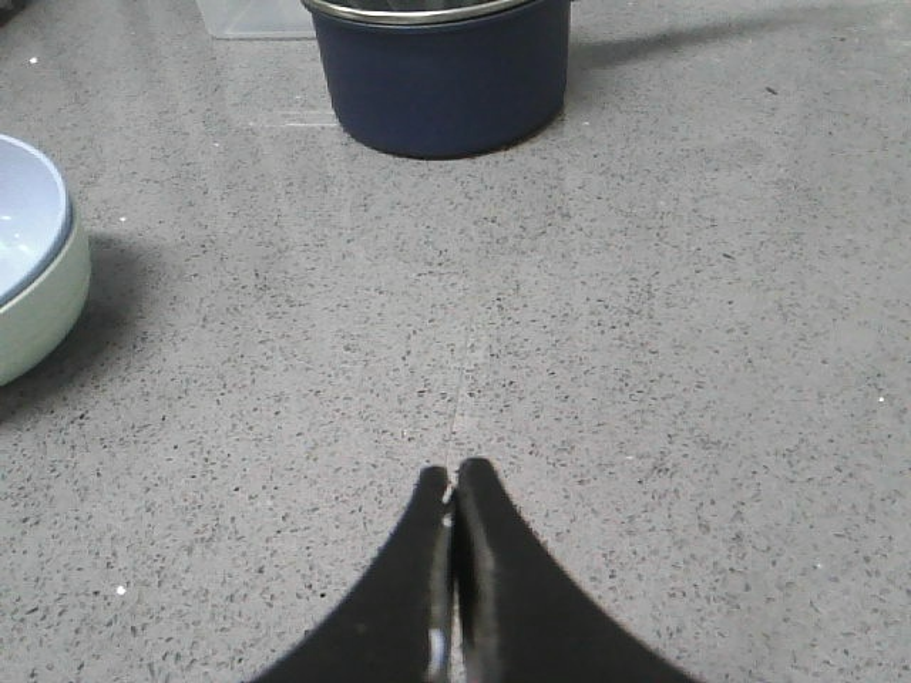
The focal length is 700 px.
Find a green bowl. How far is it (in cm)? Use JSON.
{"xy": [41, 316], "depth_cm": 30.1}
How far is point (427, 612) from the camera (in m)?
0.072
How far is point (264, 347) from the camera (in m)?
0.331
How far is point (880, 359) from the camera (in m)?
0.299
